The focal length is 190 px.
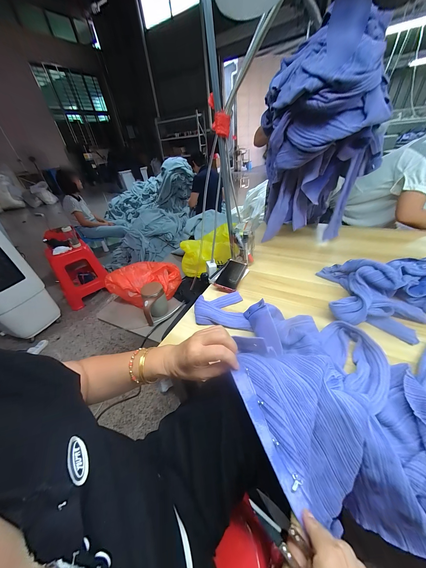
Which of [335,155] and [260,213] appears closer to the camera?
[335,155]

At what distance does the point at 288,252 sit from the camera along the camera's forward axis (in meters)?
0.82

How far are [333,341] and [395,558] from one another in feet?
2.95

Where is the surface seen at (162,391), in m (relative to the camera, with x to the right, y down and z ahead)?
(-0.280, 0.602, 1.066)

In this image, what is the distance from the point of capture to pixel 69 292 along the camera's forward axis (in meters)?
1.67

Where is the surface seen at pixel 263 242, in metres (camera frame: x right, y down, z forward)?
(0.246, -0.201, 0.923)

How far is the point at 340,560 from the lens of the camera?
148mm

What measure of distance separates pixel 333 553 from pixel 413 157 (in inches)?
48.91

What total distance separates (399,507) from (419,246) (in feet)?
3.05

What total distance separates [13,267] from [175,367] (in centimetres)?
158.5

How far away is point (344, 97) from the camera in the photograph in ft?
1.64

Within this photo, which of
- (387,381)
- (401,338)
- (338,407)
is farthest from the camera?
(401,338)

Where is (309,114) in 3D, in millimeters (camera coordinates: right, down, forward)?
(281, -491, 552)

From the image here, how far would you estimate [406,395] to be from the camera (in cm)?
33.4

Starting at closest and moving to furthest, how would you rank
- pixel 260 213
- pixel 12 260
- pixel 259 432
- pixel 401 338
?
pixel 259 432 → pixel 401 338 → pixel 12 260 → pixel 260 213

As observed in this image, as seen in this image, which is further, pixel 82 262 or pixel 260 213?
pixel 260 213

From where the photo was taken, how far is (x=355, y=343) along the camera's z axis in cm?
44.7

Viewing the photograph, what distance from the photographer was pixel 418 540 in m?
0.28

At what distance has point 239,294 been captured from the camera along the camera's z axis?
612 mm

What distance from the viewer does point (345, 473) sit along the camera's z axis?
288 millimetres

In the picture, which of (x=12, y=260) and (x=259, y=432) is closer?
(x=259, y=432)

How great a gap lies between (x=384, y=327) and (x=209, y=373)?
1.534 ft

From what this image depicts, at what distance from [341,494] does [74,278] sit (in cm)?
222.2
